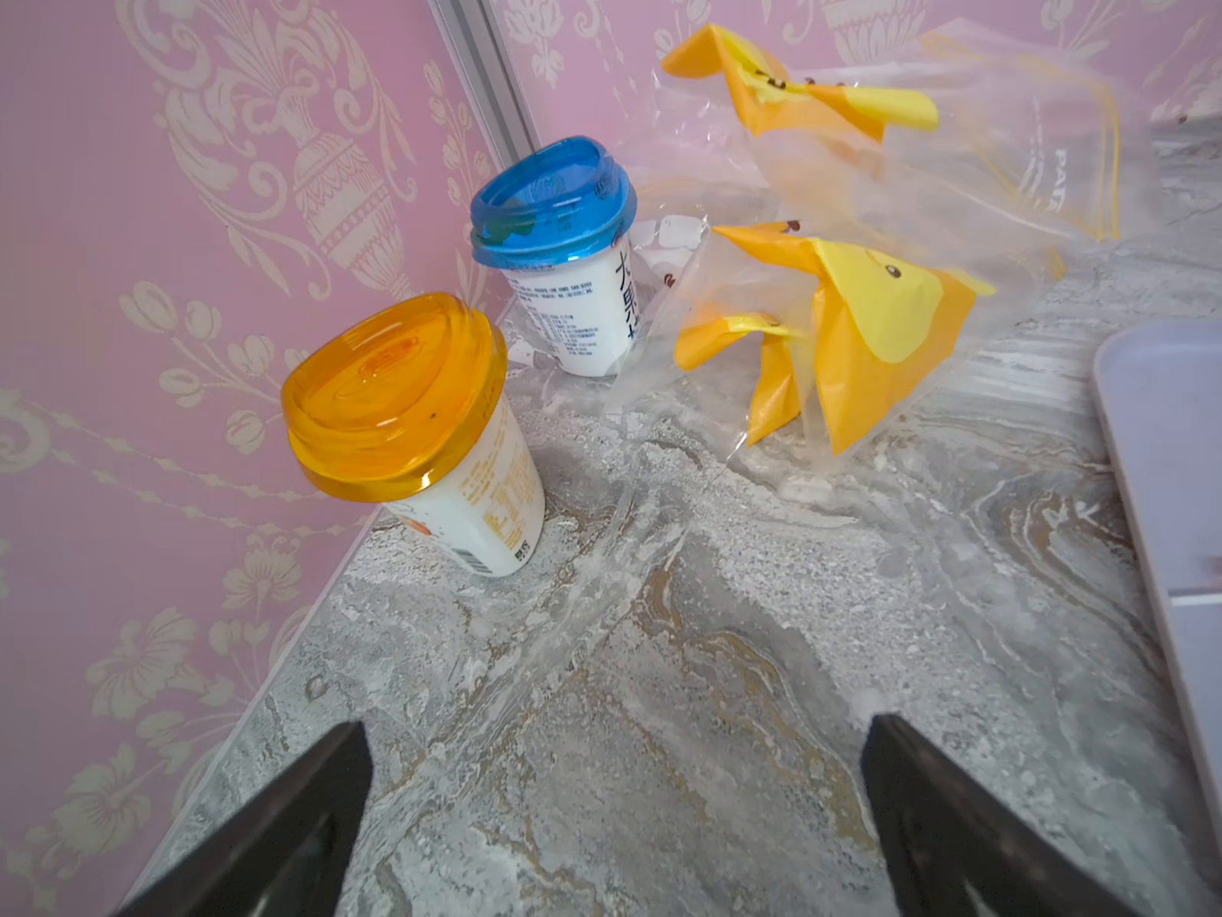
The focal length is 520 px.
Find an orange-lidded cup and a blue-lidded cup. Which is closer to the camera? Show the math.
Orange-lidded cup: pixel (398, 415), depth ≈ 18.1 cm
Blue-lidded cup: pixel (556, 212), depth ≈ 25.7 cm
Compare the depths: 18.1 < 25.7
Answer: orange-lidded cup
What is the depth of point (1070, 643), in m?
0.179
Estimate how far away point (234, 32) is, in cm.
29.5
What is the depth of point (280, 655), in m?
0.337
